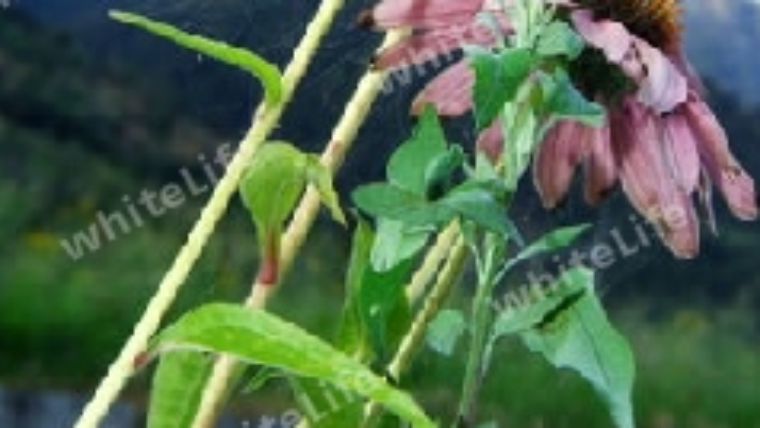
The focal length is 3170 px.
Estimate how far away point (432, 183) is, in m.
0.63
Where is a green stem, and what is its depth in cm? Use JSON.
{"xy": [228, 186], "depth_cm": 61.2}
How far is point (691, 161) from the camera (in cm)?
70.0
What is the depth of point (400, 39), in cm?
67.2
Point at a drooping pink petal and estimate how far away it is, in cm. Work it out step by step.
Position in the image: (653, 177)
Edge pixels: (624, 100), (688, 257)
Span in the image = sqrt((688 - 624)^2 + (257 - 100)^2) = 170 px
Real span: about 3.7 cm
Distance = focal length * real span / span in the image = 3170 * 3.7 / 170 = 69.0 cm
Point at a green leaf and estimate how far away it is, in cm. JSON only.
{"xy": [292, 356], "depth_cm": 57.6}
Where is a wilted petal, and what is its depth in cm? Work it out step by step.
Position in the image: (723, 161)
Edge pixels: (691, 97), (752, 218)
Span in the image = sqrt((752 - 691)^2 + (218 - 97)^2) = 136 px
Real span: about 3.0 cm
Distance = focal length * real span / span in the image = 3170 * 3.0 / 136 = 69.9 cm
